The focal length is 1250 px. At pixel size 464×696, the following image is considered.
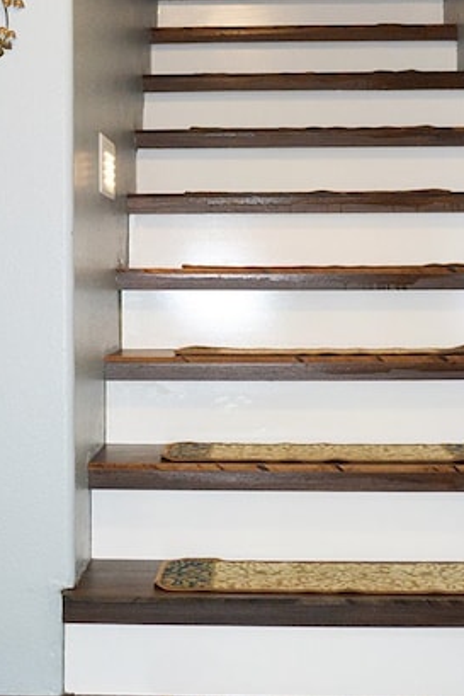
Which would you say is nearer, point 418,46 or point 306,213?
point 306,213

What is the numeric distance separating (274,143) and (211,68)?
0.57m

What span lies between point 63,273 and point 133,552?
23.9 inches

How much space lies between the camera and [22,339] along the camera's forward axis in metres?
2.18

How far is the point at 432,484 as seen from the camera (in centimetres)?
240

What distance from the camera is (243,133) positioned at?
3.30 m

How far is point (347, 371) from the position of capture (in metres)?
2.67

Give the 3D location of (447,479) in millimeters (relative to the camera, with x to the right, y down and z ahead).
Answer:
(404, 243, 2394)

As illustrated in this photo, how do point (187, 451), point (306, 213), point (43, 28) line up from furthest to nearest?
point (306, 213) → point (187, 451) → point (43, 28)

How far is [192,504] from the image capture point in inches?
96.3

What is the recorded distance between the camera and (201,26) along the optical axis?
3.94 metres

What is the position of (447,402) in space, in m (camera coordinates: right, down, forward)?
(0.46, 0.11, 2.72)

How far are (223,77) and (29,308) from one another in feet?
5.07

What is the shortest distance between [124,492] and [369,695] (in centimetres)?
59

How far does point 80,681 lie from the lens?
2212 mm

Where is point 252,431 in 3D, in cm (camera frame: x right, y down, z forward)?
(4, 18, 272)

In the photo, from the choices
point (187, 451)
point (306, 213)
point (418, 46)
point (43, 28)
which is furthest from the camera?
point (418, 46)

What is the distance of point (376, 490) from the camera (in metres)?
2.41

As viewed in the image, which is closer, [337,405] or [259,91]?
[337,405]

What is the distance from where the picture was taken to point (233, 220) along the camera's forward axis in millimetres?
3126

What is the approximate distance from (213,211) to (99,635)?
127 centimetres

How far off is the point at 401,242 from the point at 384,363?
1.78ft
